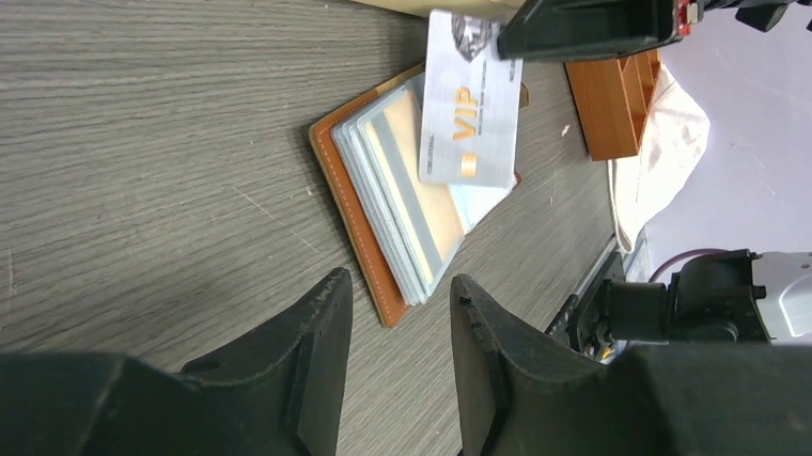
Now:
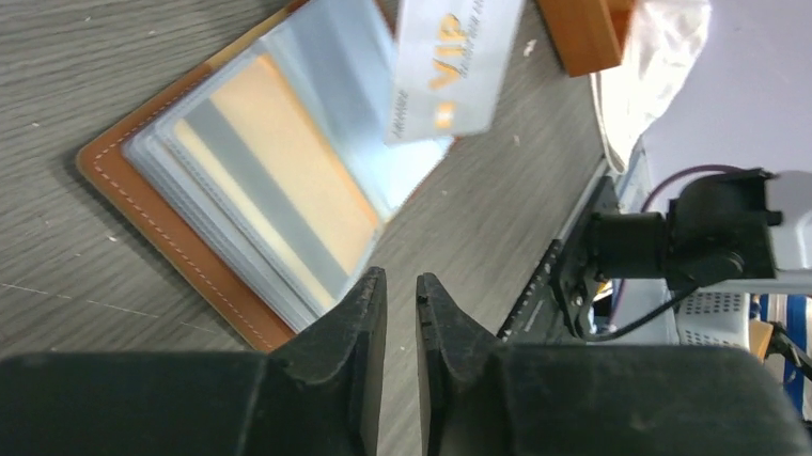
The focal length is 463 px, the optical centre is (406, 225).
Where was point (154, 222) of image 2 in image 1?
[340, 185]
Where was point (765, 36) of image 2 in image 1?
[755, 153]
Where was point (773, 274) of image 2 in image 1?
[767, 341]
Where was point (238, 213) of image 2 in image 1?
[390, 192]
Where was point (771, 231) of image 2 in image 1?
[757, 303]
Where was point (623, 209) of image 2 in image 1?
[630, 281]
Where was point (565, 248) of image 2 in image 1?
[581, 303]
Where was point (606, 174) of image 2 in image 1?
[616, 250]
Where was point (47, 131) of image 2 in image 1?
[290, 112]
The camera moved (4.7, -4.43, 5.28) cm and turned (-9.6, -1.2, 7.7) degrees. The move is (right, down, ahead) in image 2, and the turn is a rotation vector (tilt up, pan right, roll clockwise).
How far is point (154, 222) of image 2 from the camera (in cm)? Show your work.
Same point in image 1: (340, 185)
Lens distortion: small
Corrected for the turn = (340, 185) rotated by (9.6, 1.2, -7.7) degrees = (338, 114)
Shift in x = 338 - 154 = 184 px
Pixels from centre = 338 - 406 = -68 px
Depth = (focal length * move right - pixels from centre * move ahead) / shift = (463 * 4.7 - (-68) * 5.28) / 184 = (2176.1 - (-359.04)) / 184 = 2535.14 / 184 = 13.8 cm
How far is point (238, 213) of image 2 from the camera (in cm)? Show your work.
Same point in image 1: (390, 192)
Lens distortion: small
Corrected for the turn = (390, 192) rotated by (9.6, 1.2, -7.7) degrees = (390, 114)
Shift in x = 390 - 238 = 152 px
Pixels from centre = 390 - 406 = -16 px
Depth = (focal length * move right - pixels from centre * move ahead) / shift = (463 * 4.7 - (-16) * 5.28) / 152 = (2176.1 - (-84.48)) / 152 = 2260.58 / 152 = 14.9 cm
